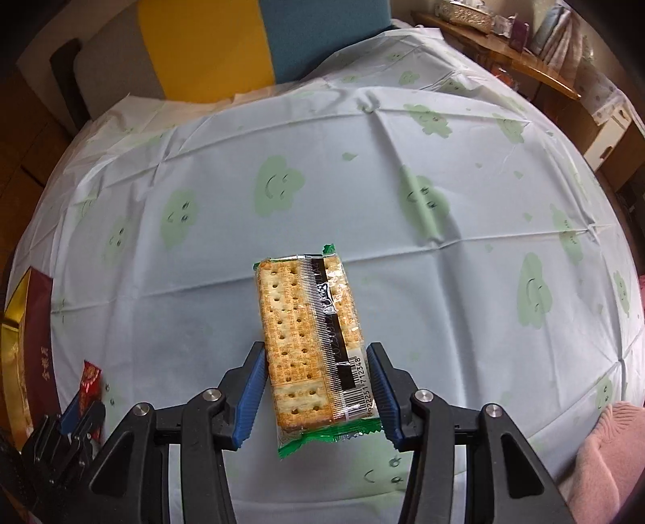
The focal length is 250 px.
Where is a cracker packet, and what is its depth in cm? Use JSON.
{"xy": [321, 388], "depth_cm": 9.8}
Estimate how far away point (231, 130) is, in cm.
23.2
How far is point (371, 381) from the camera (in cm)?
9.9
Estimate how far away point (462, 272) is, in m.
0.158
